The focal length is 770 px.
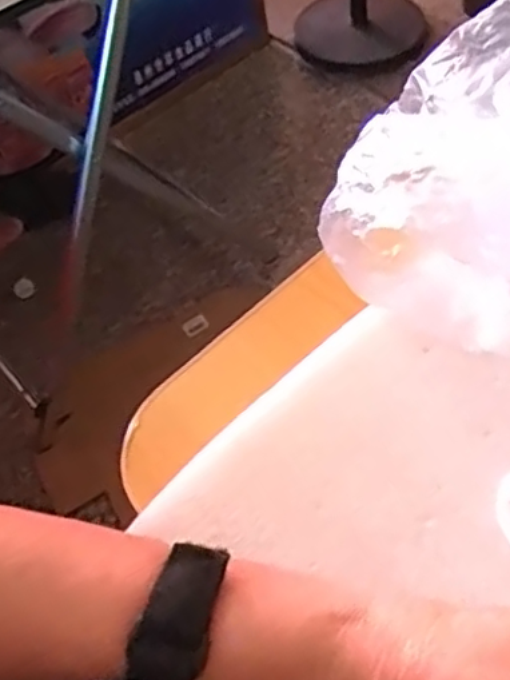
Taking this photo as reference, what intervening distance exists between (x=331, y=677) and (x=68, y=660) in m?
0.093

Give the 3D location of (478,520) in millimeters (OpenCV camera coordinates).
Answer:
(98, 78, 338)

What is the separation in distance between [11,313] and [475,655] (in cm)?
134.6

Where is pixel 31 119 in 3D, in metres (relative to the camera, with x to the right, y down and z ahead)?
(-0.286, -0.283, 0.990)

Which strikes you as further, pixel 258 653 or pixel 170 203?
pixel 170 203

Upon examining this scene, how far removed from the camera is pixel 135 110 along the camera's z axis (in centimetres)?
160.5

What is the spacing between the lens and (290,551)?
13.37 inches

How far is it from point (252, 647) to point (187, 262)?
47.09 inches

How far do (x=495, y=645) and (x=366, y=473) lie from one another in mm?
109

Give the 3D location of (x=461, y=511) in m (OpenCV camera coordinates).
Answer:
(0.091, 0.075, 0.342)

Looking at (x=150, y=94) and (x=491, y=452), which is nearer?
(x=491, y=452)

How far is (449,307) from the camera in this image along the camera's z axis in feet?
1.216

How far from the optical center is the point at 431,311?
37.3 centimetres

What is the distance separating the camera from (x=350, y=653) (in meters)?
0.269

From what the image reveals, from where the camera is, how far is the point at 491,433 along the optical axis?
35.8cm

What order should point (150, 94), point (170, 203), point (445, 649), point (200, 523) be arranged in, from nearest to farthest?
point (445, 649) < point (200, 523) < point (170, 203) < point (150, 94)

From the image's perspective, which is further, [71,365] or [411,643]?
[71,365]

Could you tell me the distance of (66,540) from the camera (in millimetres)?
303

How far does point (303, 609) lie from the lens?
0.914ft

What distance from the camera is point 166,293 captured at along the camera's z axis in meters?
1.452

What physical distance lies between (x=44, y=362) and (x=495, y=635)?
4.449ft

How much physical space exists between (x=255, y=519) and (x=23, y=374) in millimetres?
1263

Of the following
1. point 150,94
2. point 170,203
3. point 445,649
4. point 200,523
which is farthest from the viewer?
point 150,94
